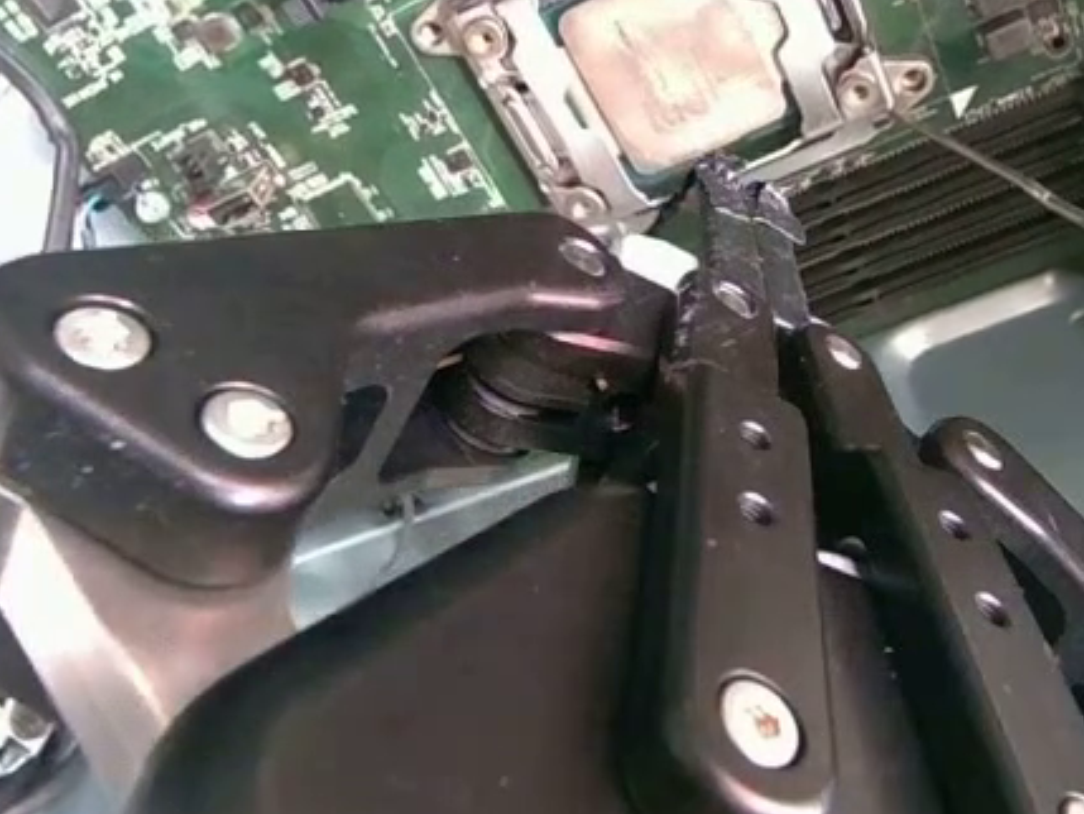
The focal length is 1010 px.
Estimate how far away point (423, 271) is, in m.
0.095
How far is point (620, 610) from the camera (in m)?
0.074
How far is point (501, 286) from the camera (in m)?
0.100
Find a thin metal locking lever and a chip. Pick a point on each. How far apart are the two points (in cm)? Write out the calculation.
Thin metal locking lever: pixel (1049, 198), depth: about 23.8 cm
Chip: pixel (673, 64), depth: about 21.9 cm
Difference across the image: about 9.4 cm
Depth difference = 23.8 - 21.9 = 1.9 cm
Distance = sqrt(difference across the image^2 + depth difference^2) = sqrt(9.4^2 + 1.9^2) = 9.6 cm
